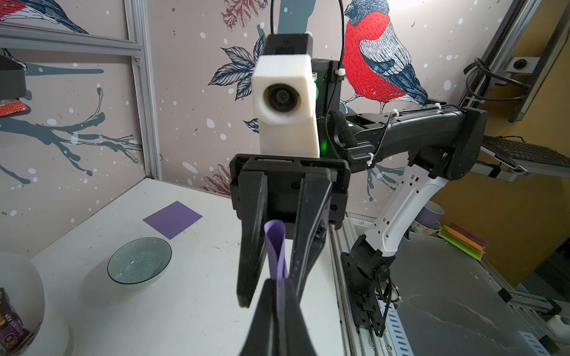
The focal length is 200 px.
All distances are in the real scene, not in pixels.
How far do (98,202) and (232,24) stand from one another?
65.7cm

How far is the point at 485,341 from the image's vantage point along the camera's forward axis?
0.483 meters

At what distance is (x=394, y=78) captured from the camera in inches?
24.03

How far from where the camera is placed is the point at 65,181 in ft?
1.735

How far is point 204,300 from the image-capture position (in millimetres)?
439

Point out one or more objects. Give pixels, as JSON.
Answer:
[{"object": "clear glass bowl", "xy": [139, 260]}]

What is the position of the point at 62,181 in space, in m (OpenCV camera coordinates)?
(-0.571, 0.018, 0.521)

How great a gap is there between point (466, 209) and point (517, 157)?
39.0cm

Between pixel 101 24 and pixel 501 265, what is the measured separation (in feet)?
5.645

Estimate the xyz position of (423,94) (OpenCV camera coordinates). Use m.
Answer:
(0.442, -0.232, 0.622)

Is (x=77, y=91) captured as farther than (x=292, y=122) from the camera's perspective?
Yes

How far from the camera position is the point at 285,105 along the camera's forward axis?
5.01 inches

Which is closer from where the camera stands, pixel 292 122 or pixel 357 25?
pixel 292 122

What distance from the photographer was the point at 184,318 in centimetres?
40.4

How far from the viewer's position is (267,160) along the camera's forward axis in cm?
17.6

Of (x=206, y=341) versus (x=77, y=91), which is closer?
(x=206, y=341)

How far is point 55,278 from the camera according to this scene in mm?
417

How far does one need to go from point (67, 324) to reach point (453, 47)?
42.23 inches
